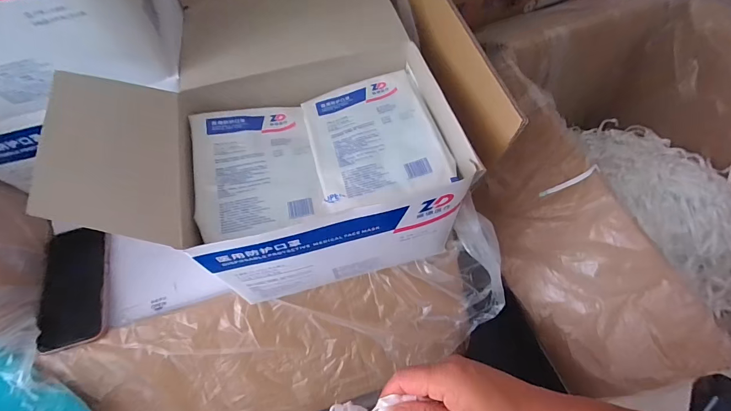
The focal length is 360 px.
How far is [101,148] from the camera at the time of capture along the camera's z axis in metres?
0.31

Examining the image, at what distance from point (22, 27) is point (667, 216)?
2.830ft

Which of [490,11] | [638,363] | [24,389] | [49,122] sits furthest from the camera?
[490,11]

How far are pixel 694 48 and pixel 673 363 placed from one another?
594 mm

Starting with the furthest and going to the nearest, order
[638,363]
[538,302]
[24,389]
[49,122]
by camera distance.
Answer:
[538,302] → [638,363] → [24,389] → [49,122]

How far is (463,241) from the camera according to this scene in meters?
0.46

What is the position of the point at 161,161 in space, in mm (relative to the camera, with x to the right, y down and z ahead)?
(-187, -40, 328)

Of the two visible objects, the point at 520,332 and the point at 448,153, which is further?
the point at 520,332

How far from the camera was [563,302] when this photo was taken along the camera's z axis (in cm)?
52.2

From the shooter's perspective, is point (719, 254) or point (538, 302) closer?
point (538, 302)

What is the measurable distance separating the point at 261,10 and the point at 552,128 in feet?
1.49

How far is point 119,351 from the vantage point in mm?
433

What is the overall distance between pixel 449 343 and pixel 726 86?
2.267ft

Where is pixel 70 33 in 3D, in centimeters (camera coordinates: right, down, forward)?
(-26.6, -15.4, 32.3)

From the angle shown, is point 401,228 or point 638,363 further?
point 638,363

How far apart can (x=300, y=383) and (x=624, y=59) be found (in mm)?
912

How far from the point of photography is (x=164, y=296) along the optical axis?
0.47m

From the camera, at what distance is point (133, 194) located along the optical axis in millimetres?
305

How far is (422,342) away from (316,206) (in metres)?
0.28

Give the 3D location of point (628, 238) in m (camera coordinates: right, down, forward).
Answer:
(0.348, 0.043, 0.473)

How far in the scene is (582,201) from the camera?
0.51 meters

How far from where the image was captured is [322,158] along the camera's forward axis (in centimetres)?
37.5

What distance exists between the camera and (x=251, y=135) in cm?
39.0
